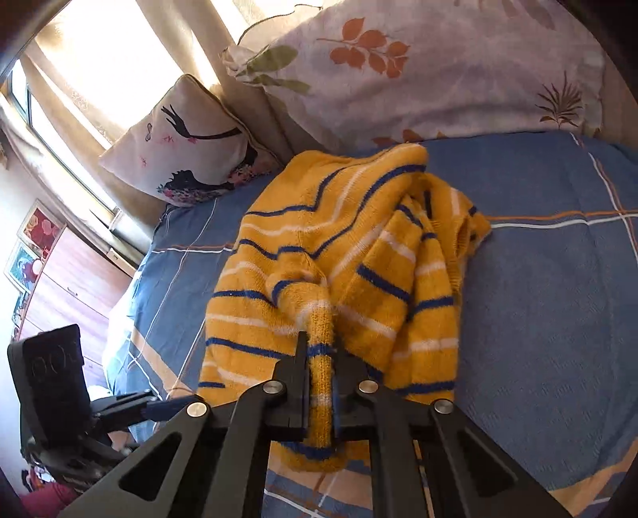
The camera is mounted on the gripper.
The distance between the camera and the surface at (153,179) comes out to 39.0 centimetres.
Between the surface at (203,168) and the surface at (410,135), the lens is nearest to the surface at (410,135).
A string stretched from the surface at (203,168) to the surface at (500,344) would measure 46.2 centimetres.
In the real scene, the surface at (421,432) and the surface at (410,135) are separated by 31.2 centimetres, point to point.
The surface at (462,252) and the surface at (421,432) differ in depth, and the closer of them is the surface at (421,432).
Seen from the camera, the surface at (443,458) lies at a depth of 4.5 centimetres.
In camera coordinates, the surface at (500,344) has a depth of 11.3 centimetres.
